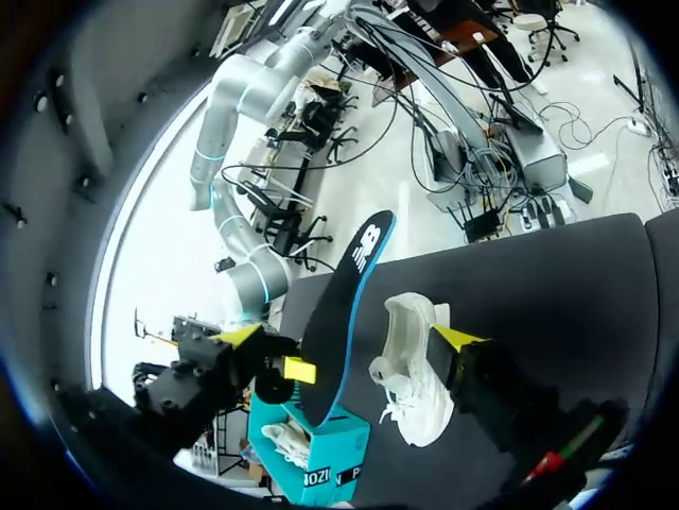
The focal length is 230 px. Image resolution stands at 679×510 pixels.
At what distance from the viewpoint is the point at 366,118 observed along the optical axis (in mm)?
2902

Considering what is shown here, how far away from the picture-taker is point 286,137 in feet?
8.28

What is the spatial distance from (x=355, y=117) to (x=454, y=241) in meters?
3.02

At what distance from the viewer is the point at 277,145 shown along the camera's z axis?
332.5cm

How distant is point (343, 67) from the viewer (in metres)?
4.33

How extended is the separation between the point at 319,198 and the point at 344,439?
3026 millimetres

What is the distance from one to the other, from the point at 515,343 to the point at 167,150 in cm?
432.2

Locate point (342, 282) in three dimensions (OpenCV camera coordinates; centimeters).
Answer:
(-0.2, 3.4, 24.2)

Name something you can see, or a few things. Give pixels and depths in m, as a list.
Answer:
- insole [345,320]: 0.210 m
- shoe [414,372]: 0.282 m

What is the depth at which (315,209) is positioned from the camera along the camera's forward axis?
3.11 m

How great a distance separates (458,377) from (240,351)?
8.6cm

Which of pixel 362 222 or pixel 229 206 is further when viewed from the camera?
pixel 362 222

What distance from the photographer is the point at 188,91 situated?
2.48 metres

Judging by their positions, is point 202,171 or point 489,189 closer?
point 202,171

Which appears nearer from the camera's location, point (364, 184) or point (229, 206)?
point (229, 206)

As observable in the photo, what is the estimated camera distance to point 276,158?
335.9 centimetres

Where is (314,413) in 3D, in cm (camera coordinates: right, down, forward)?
(-3.2, 17.9, 19.7)

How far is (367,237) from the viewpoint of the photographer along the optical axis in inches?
10.01
